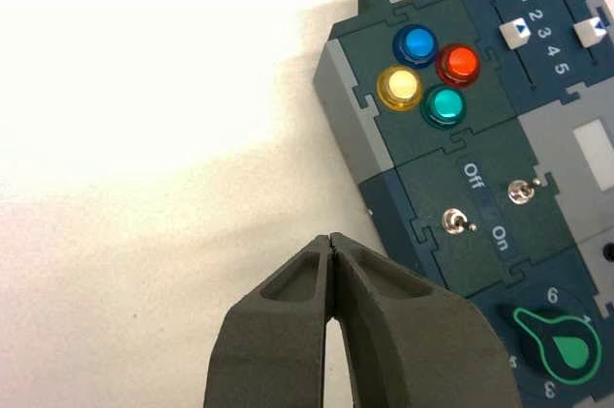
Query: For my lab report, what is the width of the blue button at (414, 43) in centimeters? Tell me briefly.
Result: 3.1 centimeters or so.
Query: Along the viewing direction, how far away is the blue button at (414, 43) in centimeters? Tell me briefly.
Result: Looks like 29.2 centimeters.
